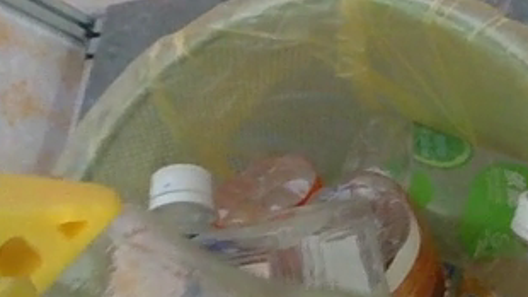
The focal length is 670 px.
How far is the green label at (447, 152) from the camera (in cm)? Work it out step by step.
Physical span ~ 3.2 cm
Edge pixels: (413, 141), (469, 160)
Span in pixels = sqrt((469 - 413)**2 + (160 - 141)**2) = 59 px
Distance = focal length * physical span / span in pixels = 670 * 3.2 / 59 = 36.3 cm
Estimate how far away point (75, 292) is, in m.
0.18
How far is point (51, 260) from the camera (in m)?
0.15
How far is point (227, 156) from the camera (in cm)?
34.7
